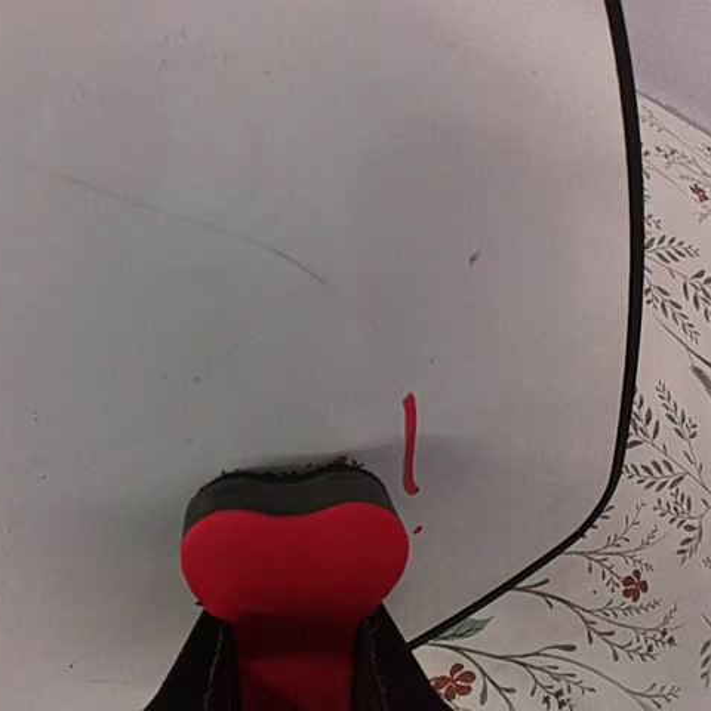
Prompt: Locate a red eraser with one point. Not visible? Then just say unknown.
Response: column 294, row 556

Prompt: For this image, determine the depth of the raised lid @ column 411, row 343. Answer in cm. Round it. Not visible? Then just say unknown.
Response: unknown

